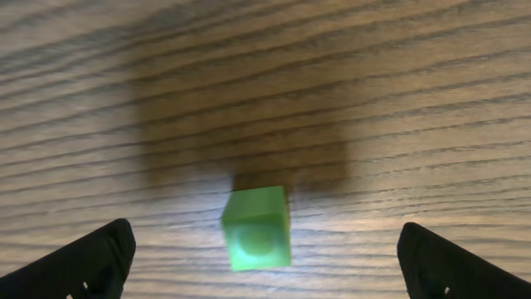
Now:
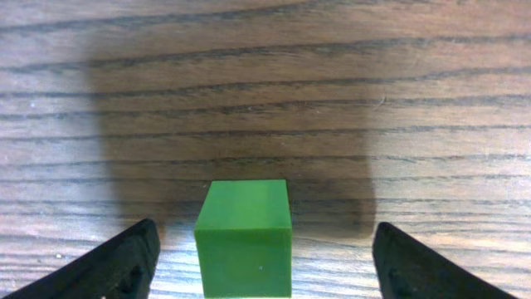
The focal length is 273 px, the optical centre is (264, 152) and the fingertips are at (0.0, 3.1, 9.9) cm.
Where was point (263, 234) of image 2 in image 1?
[266, 218]
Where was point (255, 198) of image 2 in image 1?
[259, 197]
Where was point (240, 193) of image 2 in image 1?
[249, 196]
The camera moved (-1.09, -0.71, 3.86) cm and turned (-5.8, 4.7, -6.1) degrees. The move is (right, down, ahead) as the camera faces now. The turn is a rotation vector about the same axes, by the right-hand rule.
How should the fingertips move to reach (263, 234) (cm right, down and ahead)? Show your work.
Match in image 1: (266, 218)
Lens distortion: small
With the camera's turn undone = (266, 218) rotated by (5.8, -4.7, 6.1) degrees = (238, 188)
Parallax in y = 188 - 234 = -46 px
Pixels from centre = 188 - 152 = 36 px
Depth = (focal length × move down - pixels from centre × move ahead) / parallax = (273 × (-0.71) - 36 × 3.86) / (-46) = (-193.83 - 138.96) / (-46) = -332.79 / (-46) = 7.2 cm
Right of the camera = (x - centre x) × depth / focal length = (263 - 264) × 7.2 / 273 = 0.0 cm
Down from the camera = (y - centre y) × depth / focal length = (234 - 152) × 7.2 / 273 = 2.2 cm
From the fingertips = (right, down, depth) - fingertips = (0.0, 2.2, 7.2) - (0.0, 3.1, 9.9) = (0.0, -0.9, -2.7) cm
Would closing now pinch that exact spot? no
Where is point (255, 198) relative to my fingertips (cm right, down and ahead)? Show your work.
Match in image 1: (259, 197)
Lens distortion: small
With the camera's turn undone = (259, 197) rotated by (5.8, -4.7, 6.1) degrees = (233, 167)
Parallax in y = 167 - 198 = -31 px
Pixels from centre = 167 - 152 = 15 px
Depth = (focal length × move down - pixels from centre × move ahead) / parallax = (273 × (-0.71) - 15 × 3.86) / (-31) = (-193.83 - 57.9) / (-31) = -251.73 / (-31) = 8.1 cm
Right of the camera = (x - centre x) × depth / focal length = (255 - 264) × 8.1 / 273 = -0.3 cm
Down from the camera = (y - centre y) × depth / focal length = (198 - 152) × 8.1 / 273 = 1.4 cm
From the fingertips = (right, down, depth) - fingertips = (-0.3, 1.4, 8.1) - (0.0, 3.1, 9.9) = (-0.3, -1.7, -1.8) cm
Would closing now pinch that exact spot? no
